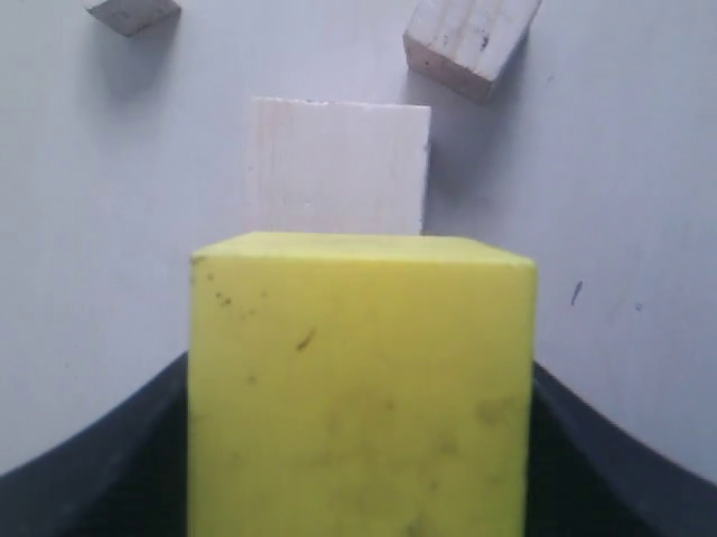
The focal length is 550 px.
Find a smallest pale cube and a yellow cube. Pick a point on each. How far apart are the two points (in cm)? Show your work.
Smallest pale cube: pixel (459, 41), depth ≈ 25.8 cm
Yellow cube: pixel (362, 364), depth ≈ 8.7 cm
Difference across the image ≈ 12.2 cm
Depth difference = 25.8 − 8.7 = 17.1 cm
Total distance = √(difference across the image² + depth difference²) = √(12.2² + 17.1²) = 21.0 cm
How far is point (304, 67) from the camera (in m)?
0.318
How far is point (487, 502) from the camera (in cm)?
8.7
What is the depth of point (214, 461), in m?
0.087
